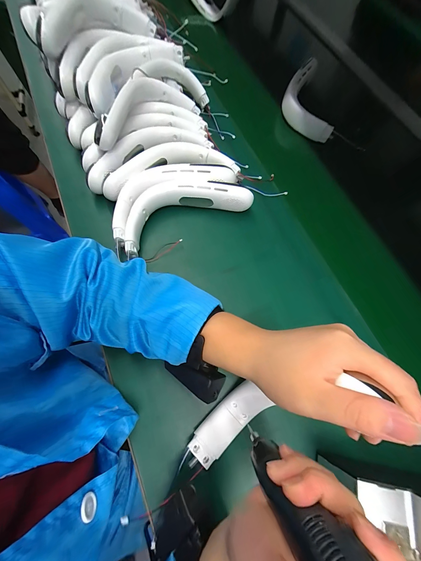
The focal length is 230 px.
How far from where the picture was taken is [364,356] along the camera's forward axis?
0.497ft

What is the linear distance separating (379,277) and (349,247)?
0.674 ft

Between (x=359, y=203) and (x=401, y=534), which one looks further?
(x=359, y=203)

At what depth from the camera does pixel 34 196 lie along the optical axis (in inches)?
44.37

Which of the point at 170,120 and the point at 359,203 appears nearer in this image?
the point at 170,120

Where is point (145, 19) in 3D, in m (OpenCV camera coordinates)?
(-0.138, -0.545, 0.496)

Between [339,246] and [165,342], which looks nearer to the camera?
[165,342]

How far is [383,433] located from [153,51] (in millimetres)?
664

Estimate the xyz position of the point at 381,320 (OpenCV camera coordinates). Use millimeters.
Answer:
(807, 194, 1089)

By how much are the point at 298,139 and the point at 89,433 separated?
2.253ft

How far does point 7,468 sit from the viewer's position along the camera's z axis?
5.60 inches

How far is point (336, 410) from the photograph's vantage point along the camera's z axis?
137 millimetres

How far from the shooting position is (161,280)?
0.861 feet

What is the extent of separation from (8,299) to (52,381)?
0.098 m

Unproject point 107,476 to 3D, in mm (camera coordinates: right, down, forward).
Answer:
(-101, 194, 217)

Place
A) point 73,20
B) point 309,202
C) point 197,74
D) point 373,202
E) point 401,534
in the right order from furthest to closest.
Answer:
point 373,202 > point 309,202 > point 197,74 > point 73,20 > point 401,534

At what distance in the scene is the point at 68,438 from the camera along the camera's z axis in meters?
0.203

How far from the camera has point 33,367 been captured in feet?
0.729

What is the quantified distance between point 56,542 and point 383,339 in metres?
1.309

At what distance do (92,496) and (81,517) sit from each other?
1.4 cm

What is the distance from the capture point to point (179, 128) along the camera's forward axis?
1.474ft

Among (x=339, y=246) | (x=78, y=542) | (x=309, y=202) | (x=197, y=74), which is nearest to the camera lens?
(x=78, y=542)

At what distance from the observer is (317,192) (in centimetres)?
94.0
